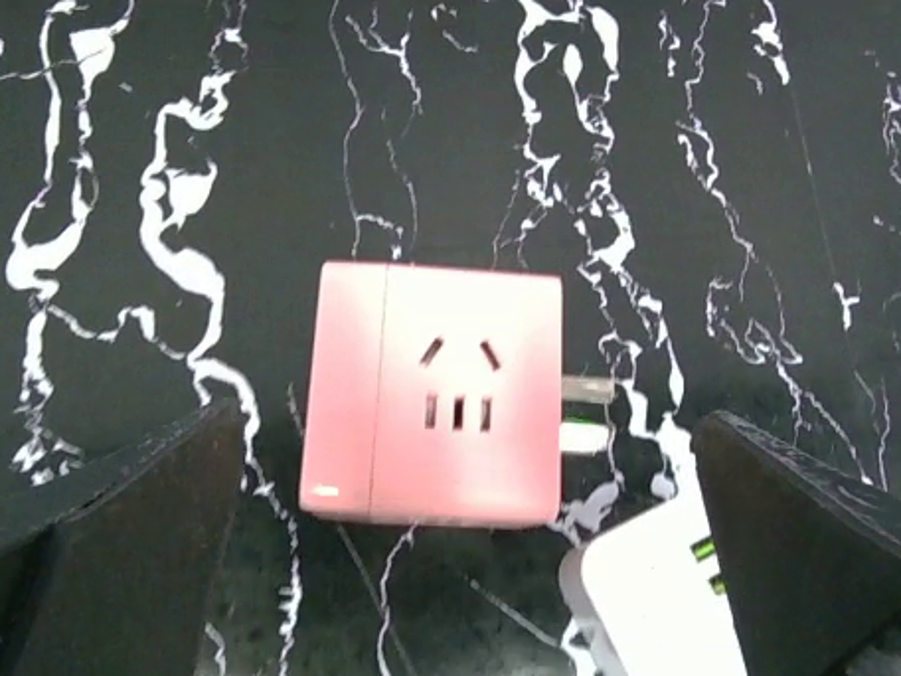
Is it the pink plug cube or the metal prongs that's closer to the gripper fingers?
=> The pink plug cube.
